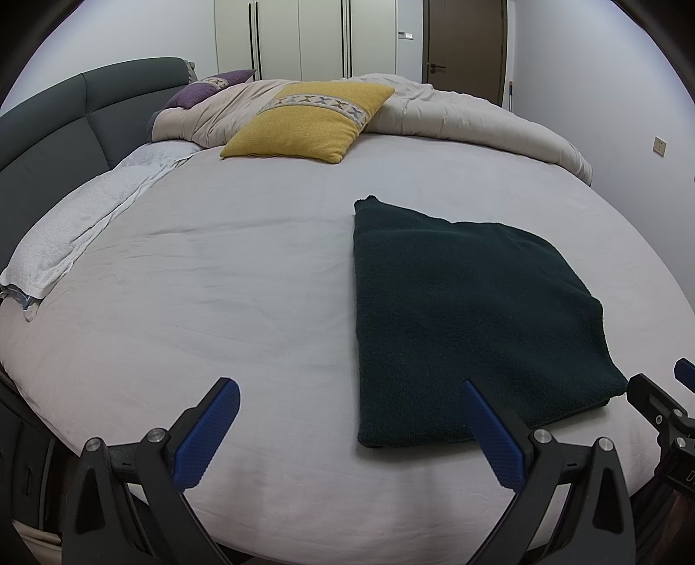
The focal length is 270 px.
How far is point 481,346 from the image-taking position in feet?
0.53

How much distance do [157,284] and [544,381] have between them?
0.41m

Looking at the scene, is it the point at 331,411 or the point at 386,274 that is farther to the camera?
the point at 386,274

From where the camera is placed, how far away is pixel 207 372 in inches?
7.70

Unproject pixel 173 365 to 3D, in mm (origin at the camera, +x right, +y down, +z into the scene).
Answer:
(-157, 60, 198)

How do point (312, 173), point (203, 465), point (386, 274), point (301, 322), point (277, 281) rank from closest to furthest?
point (203, 465)
point (386, 274)
point (301, 322)
point (277, 281)
point (312, 173)

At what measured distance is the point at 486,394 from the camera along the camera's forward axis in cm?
9.3

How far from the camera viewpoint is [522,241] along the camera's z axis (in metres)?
0.26

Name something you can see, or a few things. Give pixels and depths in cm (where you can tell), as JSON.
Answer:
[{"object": "dark grey padded headboard", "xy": [48, 126]}, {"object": "pale grey bed sheet", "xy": [209, 270], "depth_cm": 29.0}, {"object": "rumpled beige duvet", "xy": [469, 115], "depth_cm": 66.2}, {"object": "white towel-like cloth", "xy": [83, 217]}, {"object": "patterned band", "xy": [316, 103]}]

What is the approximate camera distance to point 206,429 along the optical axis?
2.96 inches

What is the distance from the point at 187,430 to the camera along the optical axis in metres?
0.07

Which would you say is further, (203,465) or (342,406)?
(342,406)

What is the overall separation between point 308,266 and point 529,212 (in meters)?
0.42

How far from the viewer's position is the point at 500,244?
242mm

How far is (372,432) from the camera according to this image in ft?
0.44

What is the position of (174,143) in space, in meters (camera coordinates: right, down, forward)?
(-0.712, -0.641, 0.781)

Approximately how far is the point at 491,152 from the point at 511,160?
0.246 feet

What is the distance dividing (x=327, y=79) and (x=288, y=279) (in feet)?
7.07
